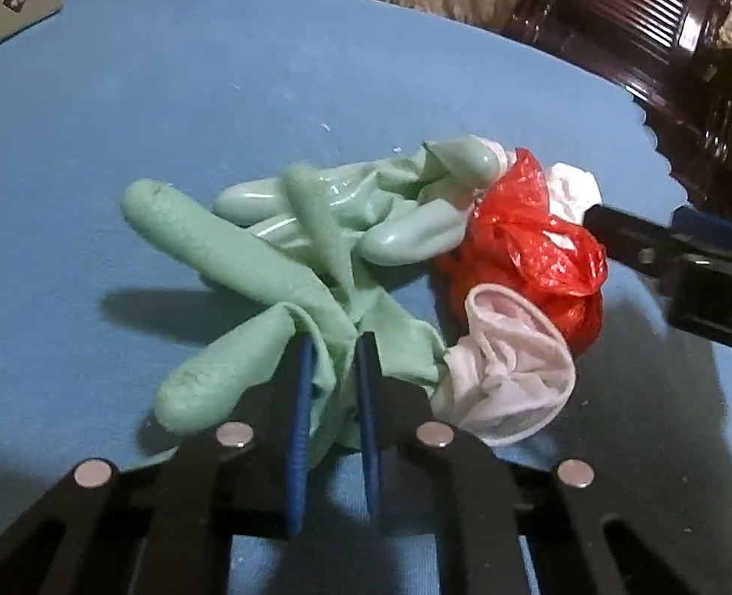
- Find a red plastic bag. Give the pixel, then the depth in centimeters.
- [532, 255], 14.9 centimeters
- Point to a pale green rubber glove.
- [256, 263]
